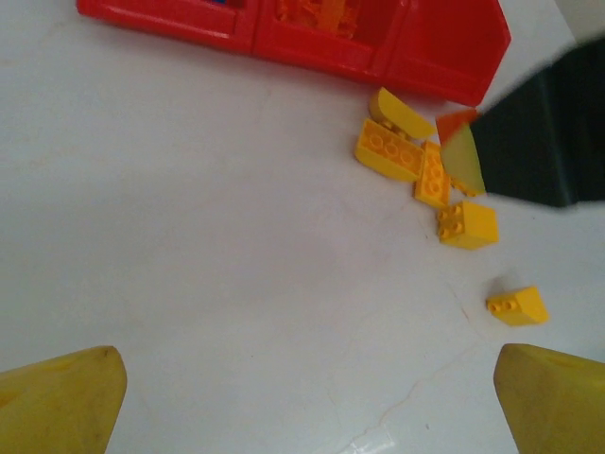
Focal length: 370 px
What is the fingertip distance to the tray near 317,55 in inches? Number only. 11.0
